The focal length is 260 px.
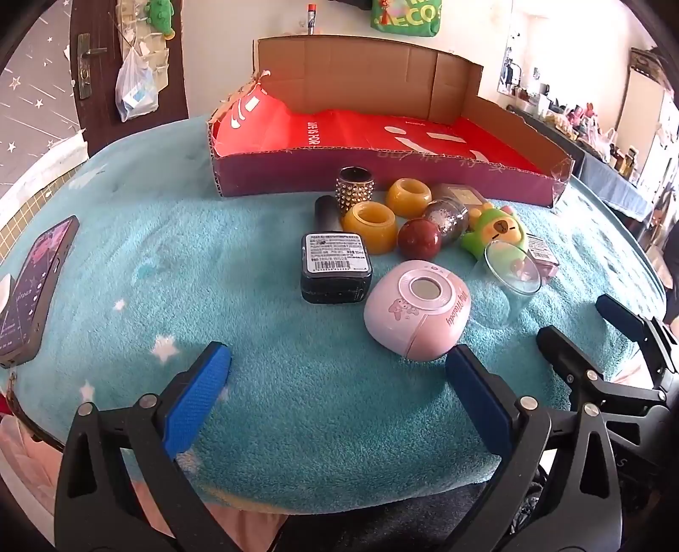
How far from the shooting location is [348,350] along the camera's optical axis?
113 mm

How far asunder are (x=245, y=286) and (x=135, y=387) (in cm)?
8.1

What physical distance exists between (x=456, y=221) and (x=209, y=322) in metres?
0.157

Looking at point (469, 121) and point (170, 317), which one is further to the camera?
point (469, 121)

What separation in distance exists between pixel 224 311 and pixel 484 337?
13.5 cm

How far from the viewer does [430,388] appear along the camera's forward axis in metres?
0.102

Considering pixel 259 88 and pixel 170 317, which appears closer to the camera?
pixel 170 317

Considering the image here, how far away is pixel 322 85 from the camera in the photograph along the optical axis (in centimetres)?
33.5

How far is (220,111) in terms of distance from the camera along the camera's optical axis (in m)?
0.168

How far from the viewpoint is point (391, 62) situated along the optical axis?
1.021 ft

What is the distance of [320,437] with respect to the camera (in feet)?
0.284

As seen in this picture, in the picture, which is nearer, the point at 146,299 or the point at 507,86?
the point at 146,299

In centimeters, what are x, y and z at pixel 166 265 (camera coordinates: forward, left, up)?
(14.0, 10.7, 0.4)

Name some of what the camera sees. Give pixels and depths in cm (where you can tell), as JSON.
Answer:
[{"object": "teal blanket", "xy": [263, 399], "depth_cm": 9.5}, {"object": "studded cup", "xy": [355, 187], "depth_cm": 16.4}, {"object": "clear glass cup", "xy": [509, 276]}, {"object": "green toy", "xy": [496, 231], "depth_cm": 14.1}, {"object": "phone", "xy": [36, 289]}, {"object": "dark red ball", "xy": [419, 239], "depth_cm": 14.4}]

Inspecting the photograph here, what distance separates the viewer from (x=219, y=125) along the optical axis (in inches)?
6.02

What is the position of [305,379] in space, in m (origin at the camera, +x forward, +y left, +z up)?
(0.103, 0.013, -0.045)

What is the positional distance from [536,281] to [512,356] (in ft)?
0.137

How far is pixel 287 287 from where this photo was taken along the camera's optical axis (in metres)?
0.136
